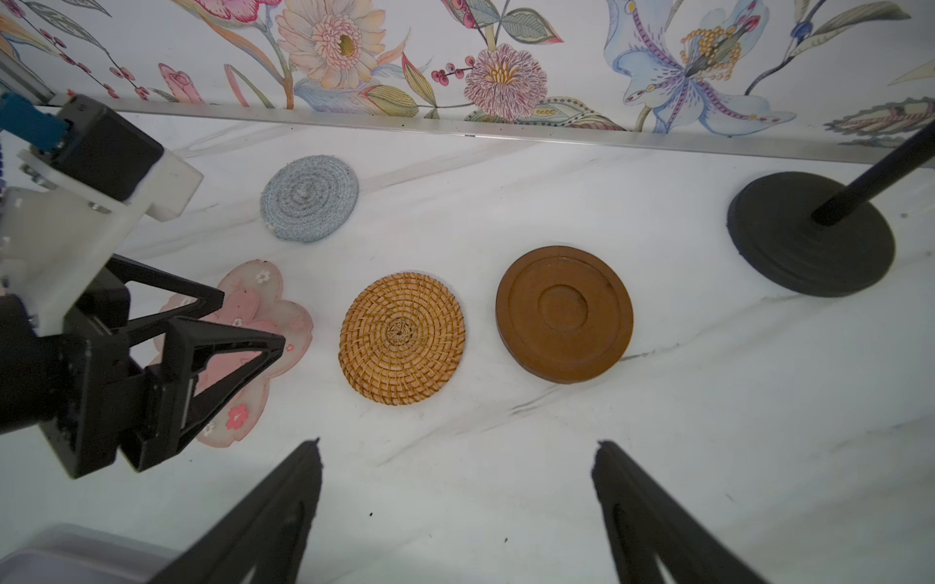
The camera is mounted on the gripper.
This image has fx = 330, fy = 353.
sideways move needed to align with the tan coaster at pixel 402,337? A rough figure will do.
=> Left: 5 cm
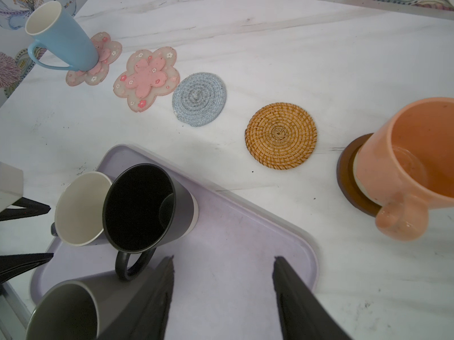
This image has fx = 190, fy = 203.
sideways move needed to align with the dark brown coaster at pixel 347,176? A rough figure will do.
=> Right: 17 cm
